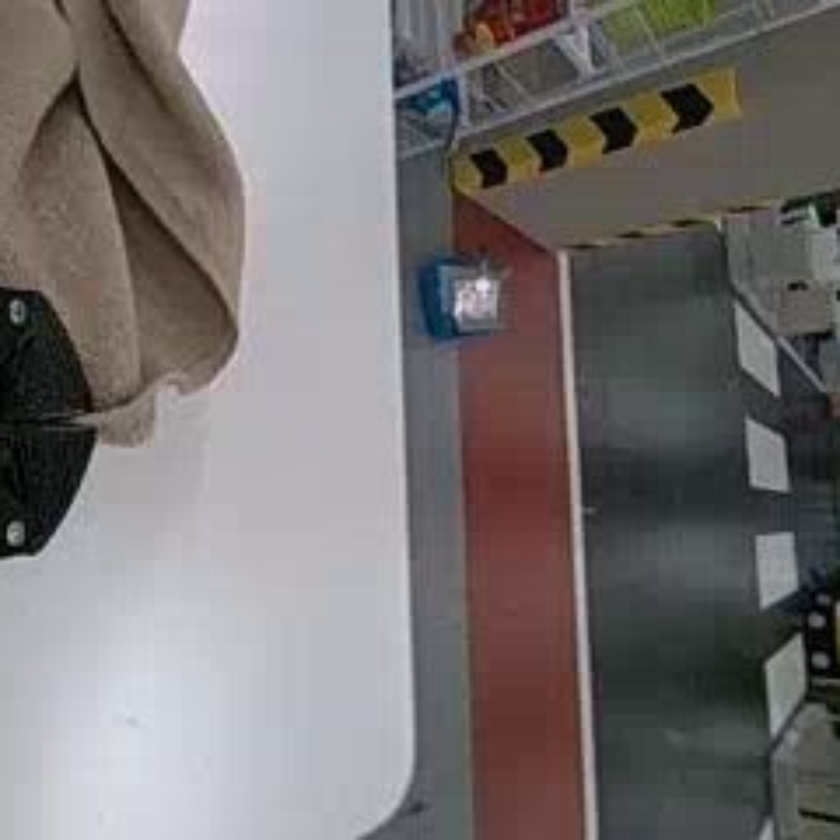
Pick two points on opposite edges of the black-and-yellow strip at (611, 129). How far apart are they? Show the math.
Real size ≈ 80.9 cm
Opposite edges: (451, 178), (736, 92)
Size in pixels = √((736 − 451)² + (178 − 92)²) = 298 px
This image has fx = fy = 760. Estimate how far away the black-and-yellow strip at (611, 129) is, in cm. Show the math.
Depth = focal length × real size ÷ size in pixels = 760 × 80.9 ÷ 298 = 206.3 cm
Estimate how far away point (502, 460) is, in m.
2.495
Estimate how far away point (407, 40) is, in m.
1.937
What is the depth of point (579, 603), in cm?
287.1
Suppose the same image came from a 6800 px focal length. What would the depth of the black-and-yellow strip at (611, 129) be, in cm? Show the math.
Depth = focal length × real size ÷ size in pixels = 6800 × 80.9 ÷ 298 = 1846.0 cm
